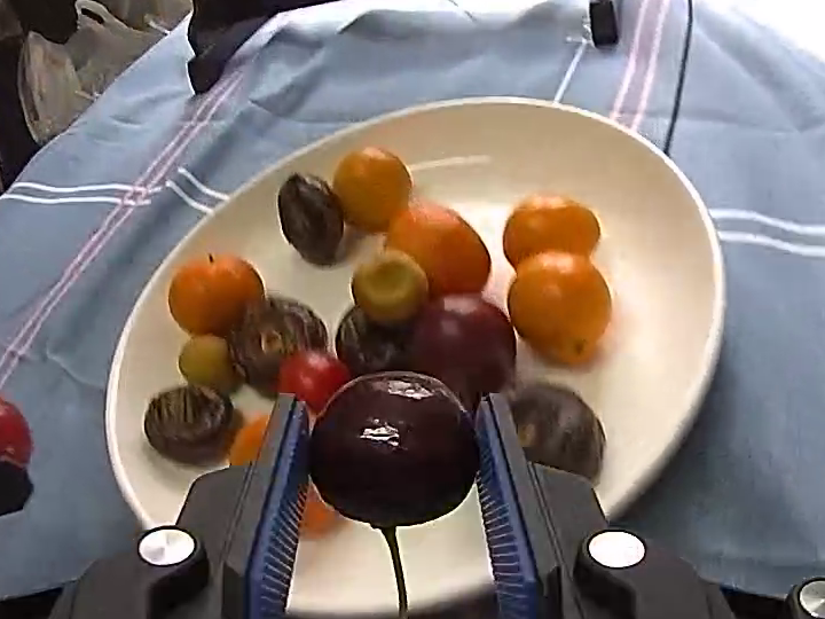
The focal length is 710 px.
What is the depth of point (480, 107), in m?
0.35
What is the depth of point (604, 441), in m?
0.21
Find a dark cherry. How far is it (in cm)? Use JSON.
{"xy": [392, 452], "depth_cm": 10.8}
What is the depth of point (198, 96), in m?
0.58
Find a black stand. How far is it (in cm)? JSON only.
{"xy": [233, 2], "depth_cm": 60.2}
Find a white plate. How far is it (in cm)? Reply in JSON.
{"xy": [476, 157], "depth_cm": 34.6}
